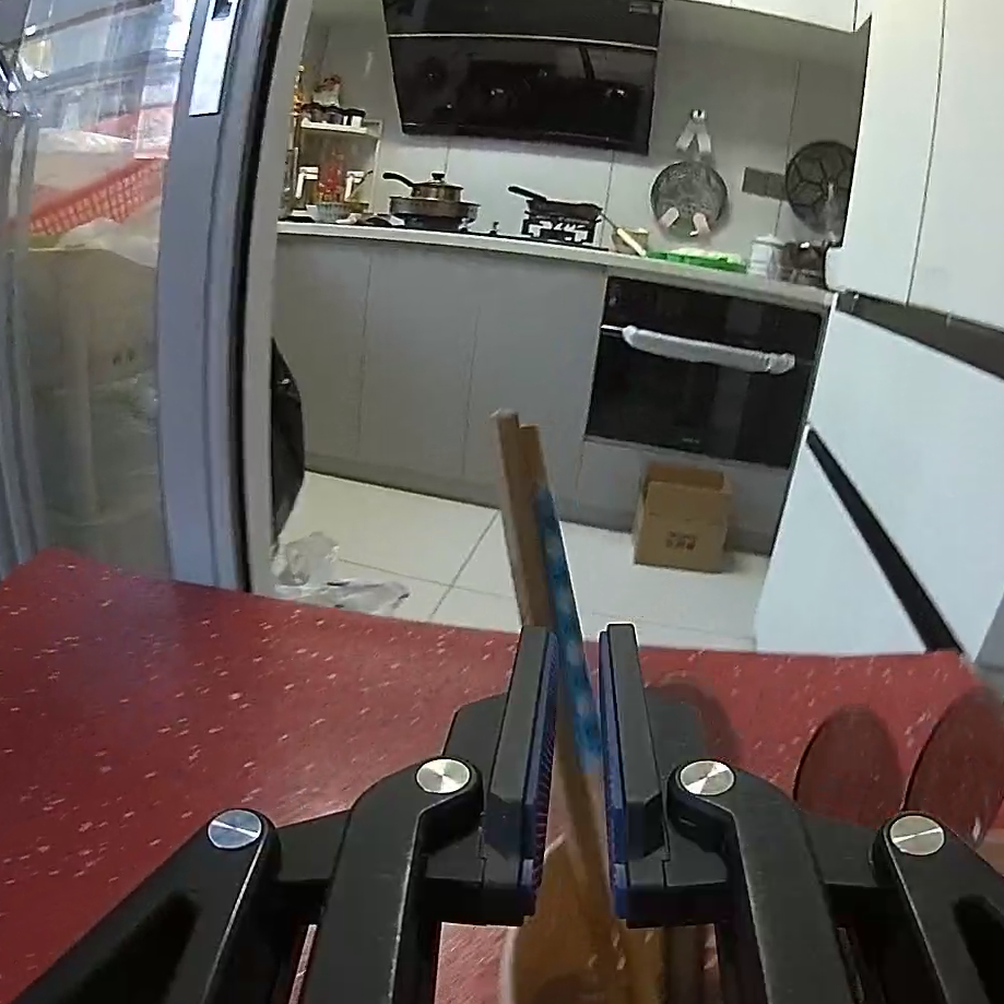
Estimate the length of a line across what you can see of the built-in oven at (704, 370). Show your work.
Actual size ≈ 45.2 cm
Endpoints: (692, 454), (717, 292)
Size in pixels = √((717 - 692)² + (454 - 292)²) = 164 px
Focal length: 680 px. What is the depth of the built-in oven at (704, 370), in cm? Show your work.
Distance from the camera = focal length × actual size / size in pixels = 680 × 45.2 / 164 = 187.4 cm
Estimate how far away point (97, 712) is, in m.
0.290
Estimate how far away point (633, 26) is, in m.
1.693
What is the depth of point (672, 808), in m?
0.080
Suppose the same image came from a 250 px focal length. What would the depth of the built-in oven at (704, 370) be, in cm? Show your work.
Distance from the camera = focal length × actual size / size in pixels = 250 × 45.2 / 164 = 68.9 cm
